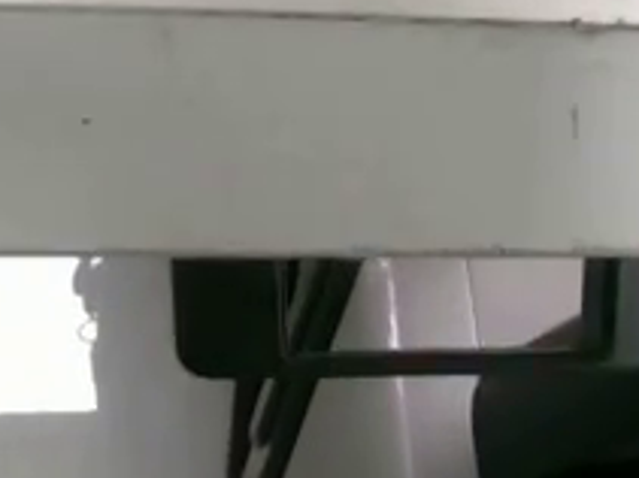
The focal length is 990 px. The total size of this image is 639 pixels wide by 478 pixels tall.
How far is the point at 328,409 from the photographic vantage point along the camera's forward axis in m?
0.367

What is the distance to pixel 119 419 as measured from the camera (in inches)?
21.66

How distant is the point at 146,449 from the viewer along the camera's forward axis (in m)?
0.554

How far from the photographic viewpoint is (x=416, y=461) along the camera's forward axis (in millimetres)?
362

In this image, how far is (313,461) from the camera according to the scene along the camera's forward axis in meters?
0.367

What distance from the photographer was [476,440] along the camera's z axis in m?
0.373
